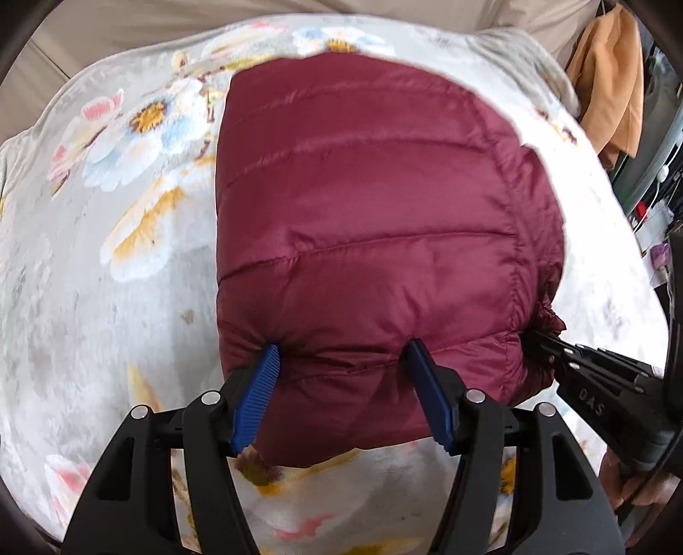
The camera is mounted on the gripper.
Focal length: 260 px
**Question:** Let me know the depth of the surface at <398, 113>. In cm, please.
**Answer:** Depth: 13.2 cm.

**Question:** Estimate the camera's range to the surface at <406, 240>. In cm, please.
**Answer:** Its depth is about 11.5 cm.

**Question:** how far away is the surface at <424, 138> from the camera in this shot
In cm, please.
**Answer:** Somewhere near 12.9 cm.

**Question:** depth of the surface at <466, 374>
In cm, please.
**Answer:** It's about 11.0 cm away.

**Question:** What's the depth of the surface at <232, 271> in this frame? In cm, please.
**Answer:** It's roughly 11.9 cm from the lens.

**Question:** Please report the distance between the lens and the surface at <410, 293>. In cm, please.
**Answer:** 10.9 cm or so.

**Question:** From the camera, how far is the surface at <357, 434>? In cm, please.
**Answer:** Depth: 10.5 cm.

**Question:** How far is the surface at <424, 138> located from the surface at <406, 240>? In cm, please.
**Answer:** Looks like 6.7 cm.

